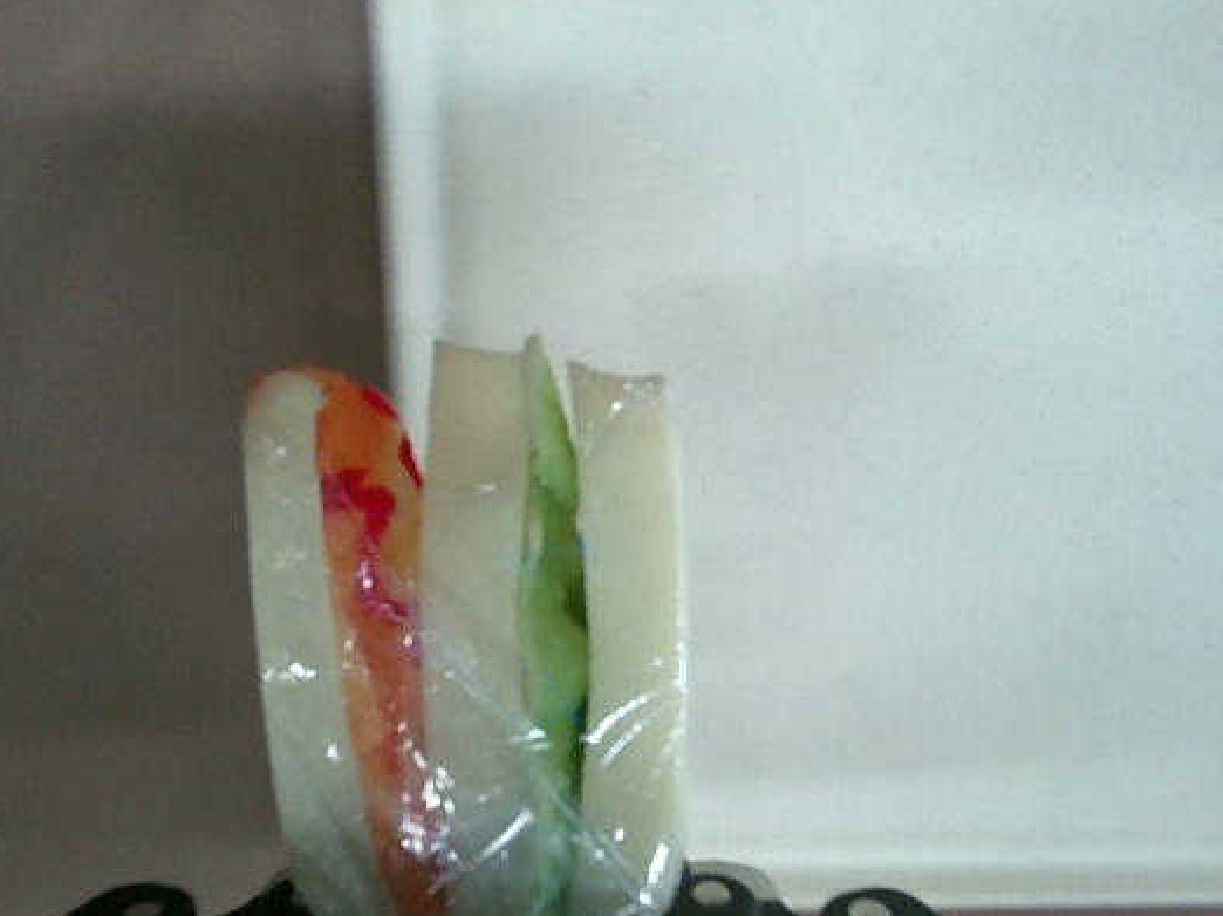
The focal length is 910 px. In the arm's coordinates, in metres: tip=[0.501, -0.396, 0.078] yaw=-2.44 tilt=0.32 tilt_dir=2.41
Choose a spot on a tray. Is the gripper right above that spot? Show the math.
Tray: pixel (912, 305)
Going straight down, the gripper lands at: (546, 593)
Offset right in the image ≈ 0.084 m
Offset up in the image ≈ 0.072 m
Image right, in the arm's axes = (cos(yaw), sin(yaw)) = (cos(-2.44), sin(-2.44)) = (-0.764, -0.645)
Image up, in the arm's axes = (-sin(yaw), cos(yaw)) = (0.645, -0.764)
Move = offset right · image right + offset up · image up = 0.084 · (-0.764, -0.645) + 0.072 · (0.645, -0.764) = (-0.018, -0.109) m
New position = tip + move = (0.501, -0.396) + (-0.018, -0.109) = (0.483, -0.505) m
Distance to move = √((-0.018)² + (-0.109)²) = 0.110 m
Lined up (within 0.02 m)? 0.110 ≥ 0.02, so no
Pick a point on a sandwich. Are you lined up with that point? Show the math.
Sandwich: pixel (476, 701)
Going straight down, the gripper lands at: (546, 593)
Offset right in the image ≈ -0.004 m
Offset up in the image ≈ 0.062 m, after correcting for the viewing angle (in raw pixels, the point is below the landing spot)
Image right, in the arm's axes = (cos(yaw), sin(yaw)) = (cos(-2.44), sin(-2.44)) = (-0.764, -0.645)
Image up, in the arm's axes = (-sin(yaw), cos(yaw)) = (0.645, -0.764)
Move = offset right · image right + offset up · image up = -0.004 · (-0.764, -0.645) + 0.062 · (0.645, -0.764) = (0.043, -0.045) m
New position = tip + move = (0.501, -0.396) + (0.043, -0.045) = (0.544, -0.441) m
Distance to move = √(0.043² + (-0.045)²) = 0.062 m
Lined up (within 0.02 m)? 0.062 ≥ 0.02, so no
